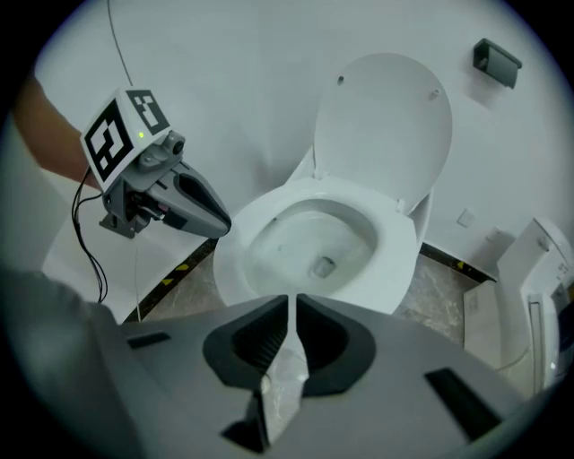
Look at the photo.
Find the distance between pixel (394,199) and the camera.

About 30.8 cm.

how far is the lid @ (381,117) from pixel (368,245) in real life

About 34.4 cm.

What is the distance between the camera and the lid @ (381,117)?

About 24.4 cm.

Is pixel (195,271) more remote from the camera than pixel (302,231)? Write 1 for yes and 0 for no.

1

